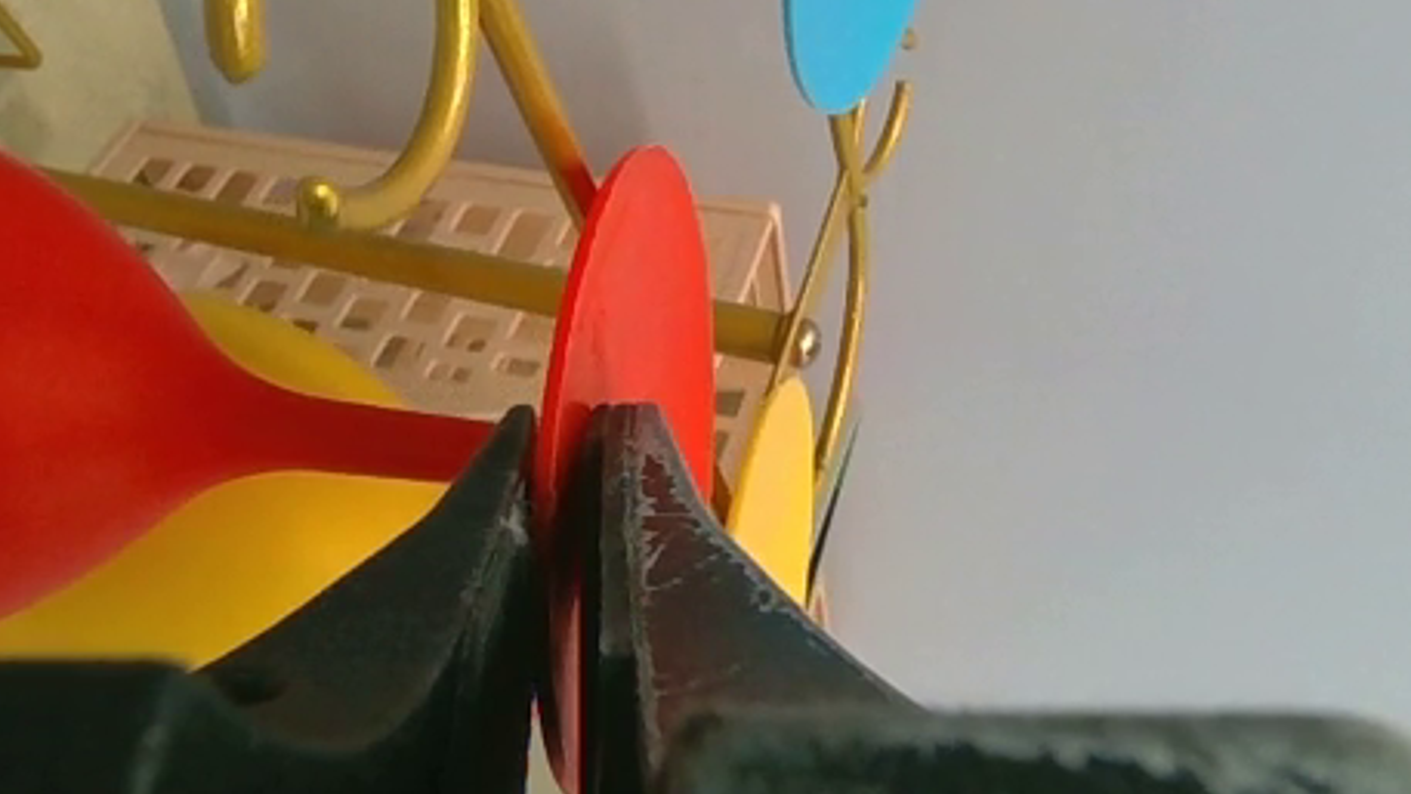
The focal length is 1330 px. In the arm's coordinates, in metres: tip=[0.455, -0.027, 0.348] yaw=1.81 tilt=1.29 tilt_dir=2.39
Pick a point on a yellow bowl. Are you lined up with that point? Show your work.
Yellow bowl: pixel (263, 542)
Going straight down, the gripper lands at: (302, 385)
Error right in the picture ≈ 0.043 m (as if seen from straight overhead; perspective puts the point's pixel left of the landing spot)
Error up in the picture ≈ -0.052 m
Picture right, in the arm's axes = (cos(yaw), sin(yaw)) = (cos(1.81), sin(1.81)) = (-0.237, 0.972)
Picture up, in the arm's axes = (-sin(yaw), cos(yaw)) = (-0.972, -0.237)
Move = error right × picture right + error up × picture up = 0.043 × (-0.237, 0.972) + (-0.052) × (-0.972, -0.237) = (0.040, 0.054) m
Target = tip + move = (0.455, -0.027) + (0.040, 0.054) = (0.495, 0.027) m
Length of the move = √(0.040² + 0.054²) = 0.067 m
Lined up (within 0.02 m)? 0.067 ≥ 0.02, so no
